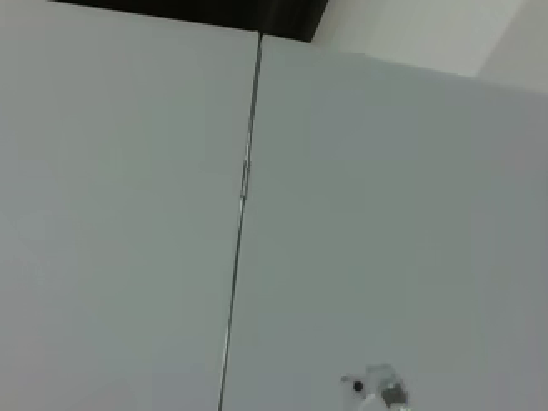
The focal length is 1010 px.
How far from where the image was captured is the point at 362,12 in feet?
8.699

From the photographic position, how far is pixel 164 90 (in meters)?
0.999

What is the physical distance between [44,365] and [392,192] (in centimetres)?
38.3

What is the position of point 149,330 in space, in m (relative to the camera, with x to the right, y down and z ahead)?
(-0.108, 0.108, 0.869)

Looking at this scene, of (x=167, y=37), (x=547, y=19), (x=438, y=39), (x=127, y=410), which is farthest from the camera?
(x=438, y=39)

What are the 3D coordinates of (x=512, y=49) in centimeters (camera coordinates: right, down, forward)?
(37.3, -24.5, 160.0)

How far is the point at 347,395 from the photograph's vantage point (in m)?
0.882

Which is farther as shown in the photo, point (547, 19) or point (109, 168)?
point (547, 19)

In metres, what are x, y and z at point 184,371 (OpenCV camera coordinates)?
(-0.077, 0.142, 0.856)

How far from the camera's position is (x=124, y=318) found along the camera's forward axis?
34.20 inches

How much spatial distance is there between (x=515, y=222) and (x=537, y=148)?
100 mm

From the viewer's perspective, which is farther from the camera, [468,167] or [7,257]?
[468,167]

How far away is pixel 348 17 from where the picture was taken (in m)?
2.810

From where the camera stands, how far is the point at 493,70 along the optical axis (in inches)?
65.06

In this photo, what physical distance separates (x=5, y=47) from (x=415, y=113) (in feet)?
1.371

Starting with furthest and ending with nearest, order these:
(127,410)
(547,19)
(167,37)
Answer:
(547,19) > (167,37) > (127,410)

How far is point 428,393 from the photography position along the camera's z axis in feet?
2.962

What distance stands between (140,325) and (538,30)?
900mm

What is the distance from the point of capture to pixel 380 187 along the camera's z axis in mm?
1005

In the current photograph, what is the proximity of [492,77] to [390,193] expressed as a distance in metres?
0.725

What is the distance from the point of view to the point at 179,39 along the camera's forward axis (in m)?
1.033

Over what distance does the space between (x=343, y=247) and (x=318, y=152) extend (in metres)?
0.107
